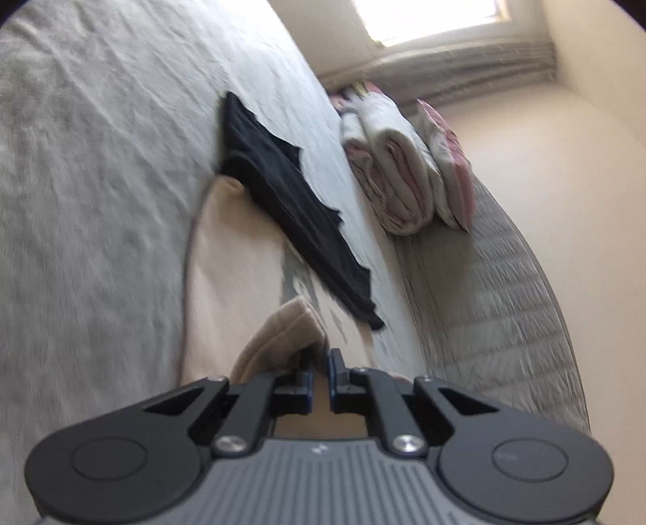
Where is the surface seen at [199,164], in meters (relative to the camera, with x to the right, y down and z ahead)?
(-0.091, -0.089, 0.202)

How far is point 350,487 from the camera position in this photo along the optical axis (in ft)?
0.15

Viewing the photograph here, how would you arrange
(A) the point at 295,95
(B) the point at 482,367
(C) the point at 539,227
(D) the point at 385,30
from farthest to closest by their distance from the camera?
(D) the point at 385,30 > (C) the point at 539,227 > (B) the point at 482,367 > (A) the point at 295,95

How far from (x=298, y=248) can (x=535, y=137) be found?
2158 millimetres

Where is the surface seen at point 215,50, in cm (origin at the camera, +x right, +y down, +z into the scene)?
(-13.2, -29.5, 27.9)

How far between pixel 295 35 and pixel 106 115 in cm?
238.6

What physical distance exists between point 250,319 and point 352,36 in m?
2.48

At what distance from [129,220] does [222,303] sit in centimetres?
7.9

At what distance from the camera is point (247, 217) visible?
0.797 feet

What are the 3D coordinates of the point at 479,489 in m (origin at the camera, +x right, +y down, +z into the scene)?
(0.030, 0.039, 0.041)

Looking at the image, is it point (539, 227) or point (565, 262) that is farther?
point (539, 227)

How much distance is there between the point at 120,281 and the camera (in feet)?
0.38

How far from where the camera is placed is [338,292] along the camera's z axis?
1.323 feet

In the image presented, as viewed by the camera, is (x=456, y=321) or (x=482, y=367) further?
(x=456, y=321)

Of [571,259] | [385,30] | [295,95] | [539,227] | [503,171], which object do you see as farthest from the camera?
[385,30]

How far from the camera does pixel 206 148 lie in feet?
0.71

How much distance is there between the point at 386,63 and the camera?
1776 millimetres

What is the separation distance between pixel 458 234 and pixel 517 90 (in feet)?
6.40

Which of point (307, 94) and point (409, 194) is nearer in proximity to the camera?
point (307, 94)

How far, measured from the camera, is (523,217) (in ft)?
4.20

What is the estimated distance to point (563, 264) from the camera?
105.0 cm

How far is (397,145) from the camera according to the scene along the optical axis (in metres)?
0.99

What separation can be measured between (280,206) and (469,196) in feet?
3.81
